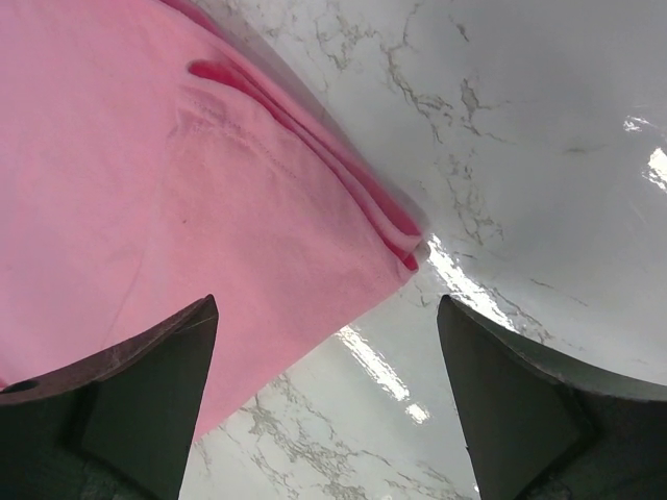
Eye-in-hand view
Q: Estimate how far from the lens the point at (327, 406) is.
[A] 23.1cm [B] 15.7cm [C] 10.7cm [D] 7.2cm
A: A
Q: How far back from the lens is the point at (363, 146)?
[A] 31.1cm [B] 57.7cm [C] 16.8cm [D] 9.0cm
A: C
Q: Seen from the camera, which is farther off, the point at (71, 275) or the point at (247, 29)?
[A] the point at (71, 275) [B] the point at (247, 29)
A: A
Q: Between the point at (247, 29) and the point at (363, 146), what's the distance?
[A] 13.3cm [B] 3.9cm [C] 24.6cm [D] 7.2cm
A: D
Q: how far away is the point at (631, 195) from the camera in this shot
[A] 47.8cm [B] 13.0cm [C] 24.9cm
A: B
Q: Tell me how far into the scene the point at (511, 159) sits, measured from the camera.
[A] 7.1cm [B] 14.3cm [C] 28.9cm
A: B
